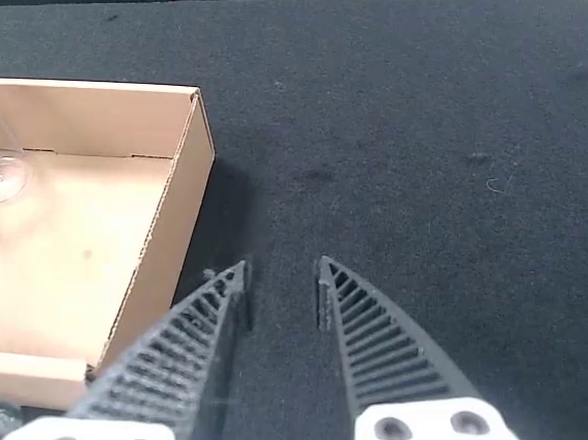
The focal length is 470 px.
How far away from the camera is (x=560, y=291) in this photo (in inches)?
8.48

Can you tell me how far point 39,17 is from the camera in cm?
38.6

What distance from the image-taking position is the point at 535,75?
0.307 meters

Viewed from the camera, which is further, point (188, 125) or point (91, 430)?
point (188, 125)

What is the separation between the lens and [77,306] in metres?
0.226

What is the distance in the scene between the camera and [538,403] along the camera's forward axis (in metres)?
0.189

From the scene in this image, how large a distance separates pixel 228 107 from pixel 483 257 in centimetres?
18.2

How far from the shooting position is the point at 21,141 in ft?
0.929

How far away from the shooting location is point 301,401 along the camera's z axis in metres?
0.194

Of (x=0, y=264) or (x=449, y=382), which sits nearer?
(x=449, y=382)

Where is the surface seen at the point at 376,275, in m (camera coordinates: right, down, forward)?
(0.040, 0.027, 0.226)

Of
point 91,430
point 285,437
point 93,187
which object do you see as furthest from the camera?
point 93,187

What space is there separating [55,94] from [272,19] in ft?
0.594

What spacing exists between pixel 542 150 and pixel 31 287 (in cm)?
28.4

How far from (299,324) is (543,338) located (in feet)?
0.354

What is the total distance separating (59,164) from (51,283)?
8.2 cm

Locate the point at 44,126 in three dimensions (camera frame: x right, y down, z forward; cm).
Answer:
(-14.2, -5.3, 27.1)

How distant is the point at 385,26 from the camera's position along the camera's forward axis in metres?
0.350

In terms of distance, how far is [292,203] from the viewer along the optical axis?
0.255 metres

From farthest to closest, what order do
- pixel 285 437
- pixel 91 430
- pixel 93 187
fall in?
pixel 93 187 → pixel 285 437 → pixel 91 430

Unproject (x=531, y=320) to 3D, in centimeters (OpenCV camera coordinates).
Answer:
(10.7, 4.5, 20.8)

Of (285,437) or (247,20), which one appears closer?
(285,437)

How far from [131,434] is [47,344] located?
0.166 metres
